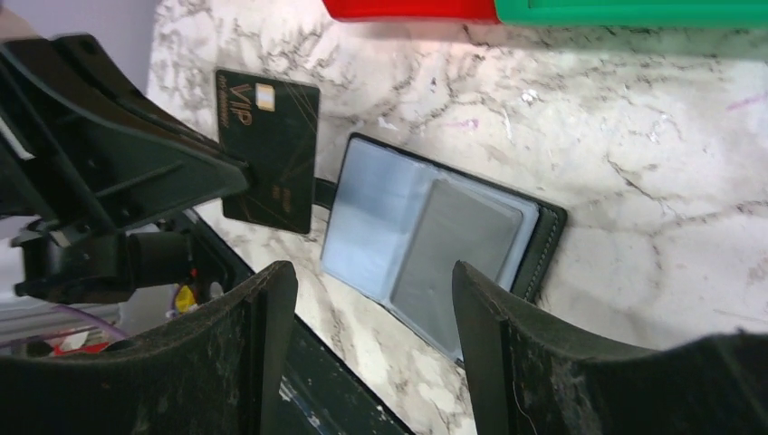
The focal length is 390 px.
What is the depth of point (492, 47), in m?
0.209
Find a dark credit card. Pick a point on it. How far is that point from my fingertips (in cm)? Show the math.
Where the fingertips would meet: at (372, 269), depth ≈ 14.9 cm
Dark credit card: at (267, 108), depth ≈ 19.4 cm
Forward = object depth - fingertip depth = 19.4 - 14.9 = 4.5 cm
Right of the fingertips ≈ -5.4 cm
Down from the fingertips ≈ -7.4 cm
Straight-line distance = √(forward² + right² + down²) = √(4.5² + (-5.4)² + (-7.4)²) = 10.2 cm
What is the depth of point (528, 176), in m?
0.198
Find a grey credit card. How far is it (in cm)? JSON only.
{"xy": [467, 226], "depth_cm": 21.0}
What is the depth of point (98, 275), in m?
0.363
